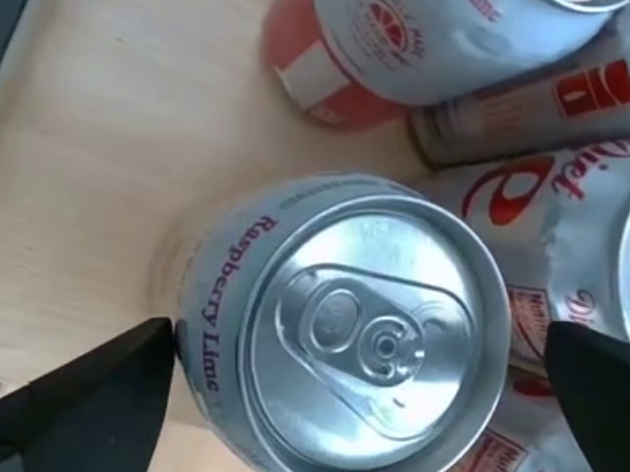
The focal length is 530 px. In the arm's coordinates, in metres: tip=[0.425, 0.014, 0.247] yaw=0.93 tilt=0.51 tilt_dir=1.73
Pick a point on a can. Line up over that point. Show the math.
Can: pixel (353, 339)
Where the gripper would land: (374, 338)
Gap right in the image ≈ -0.010 m
Gap up in the image ≈ 0.002 m
Image right, in the arm's axes = (cos(yaw), sin(yaw)) = (cos(0.93), sin(0.93)) = (0.598, 0.802)
Image up, in the arm's axes = (-sin(yaw), cos(yaw)) = (-0.802, 0.598)
Move = gap right · image right + gap up · image up = -0.010 · (0.598, 0.802) + 0.002 · (-0.802, 0.598) = (-0.008, -0.007) m
Goal = tip + move = (0.425, 0.014) + (-0.008, -0.007) = (0.417, 0.007) m
Distance to move = √((-0.008)² + (-0.007)²) = 0.011 m
Lined up before moving (within 0.02 m)? 0.011 < 0.02, so yes
